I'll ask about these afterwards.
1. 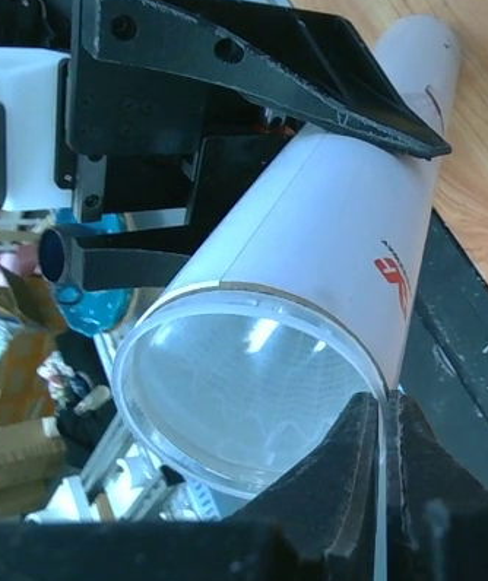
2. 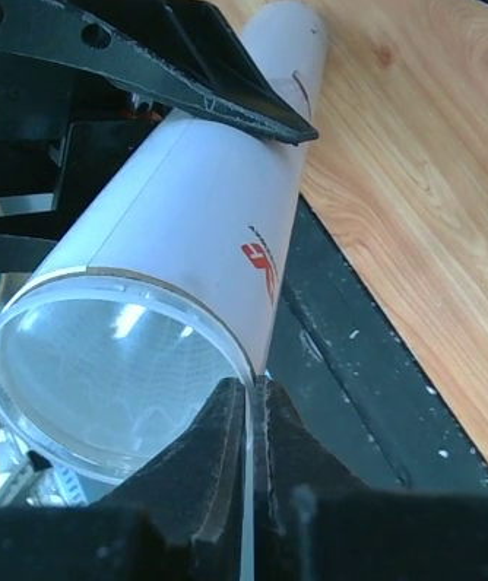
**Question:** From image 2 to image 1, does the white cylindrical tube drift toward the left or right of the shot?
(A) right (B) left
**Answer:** (A) right

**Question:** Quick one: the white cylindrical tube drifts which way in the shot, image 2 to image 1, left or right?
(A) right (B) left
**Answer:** (A) right

